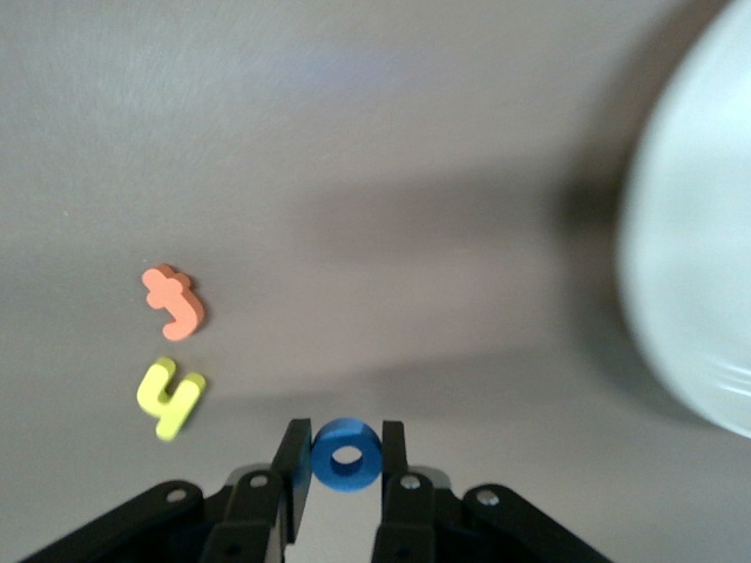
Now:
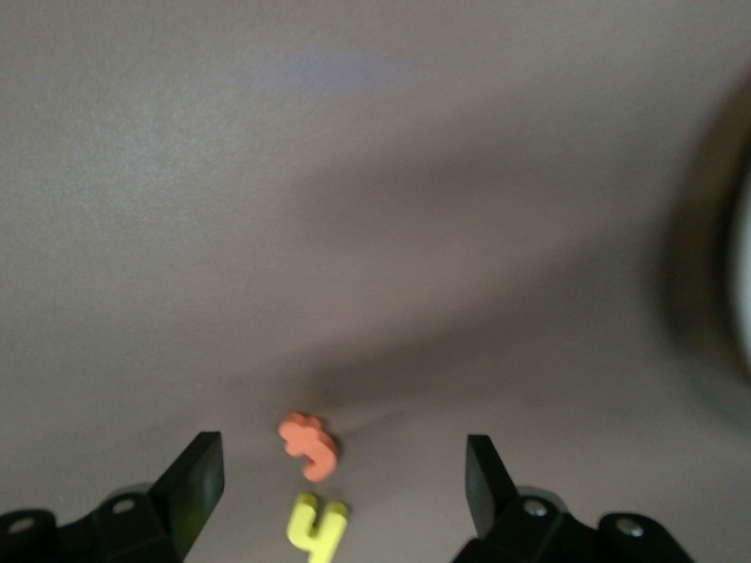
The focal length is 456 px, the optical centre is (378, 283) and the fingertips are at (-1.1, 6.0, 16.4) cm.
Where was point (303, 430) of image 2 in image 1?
[168, 281]
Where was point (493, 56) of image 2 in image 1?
out of view
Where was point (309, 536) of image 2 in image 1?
[159, 401]
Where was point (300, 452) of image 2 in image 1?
[162, 305]
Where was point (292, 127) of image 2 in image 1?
out of view
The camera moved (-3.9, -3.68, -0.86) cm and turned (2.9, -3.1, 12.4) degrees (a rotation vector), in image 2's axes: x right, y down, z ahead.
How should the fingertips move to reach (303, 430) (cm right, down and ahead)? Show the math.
Same point in image 1: (168, 281)
Lens distortion: small
Without the rotation = (168, 281) rotated by (-2.9, 3.1, -12.4) degrees = (203, 345)
Parallax in x = 203 − 303 = -100 px
Pixels from centre = 203 − 378 = -175 px
Depth = (focal length × move right − pixels from centre × move ahead) ÷ parallax = (456 × (-3.9) − (-175) × (-0.86)) ÷ (-100) = (-1778.4 − 150.5) ÷ (-100) = -1928.9 ÷ (-100) = 19.3 cm
Right of the camera = (x − centre x) × depth ÷ focal length = (303 − 378) × 19.3 ÷ 456 = -3.2 cm
Down from the camera = (y − centre y) × depth ÷ focal length = (430 − 283) × 19.3 ÷ 456 = 6.2 cm
From the fingertips = (right, down, depth) − fingertips = (-3.2, 6.2, 19.3) − (-1.1, 6.0, 16.4) = (-2.1, 0.2, 2.9) cm
Between the fingers? no
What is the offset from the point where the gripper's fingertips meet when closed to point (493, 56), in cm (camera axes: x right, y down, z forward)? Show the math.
Same point in image 1: out of view, so can't triangulate
Estimated depth ≈ 16.1 cm
Right of the camera = (x − centre x) × depth ÷ focal length = (493 − 378) × 16.1 ÷ 456 = 4.1 cm
Down from the camera = (y − centre y) × depth ÷ focal length = (56 − 283) × 16.1 ÷ 456 = -8.0 cm
From the fingertips = (right, down, depth) − fingertips = (4.1, -8.0, 16.1) − (-1.1, 6.0, 16.4) = (5.2, -14.0, -0.3) cm
Between the fingers? no
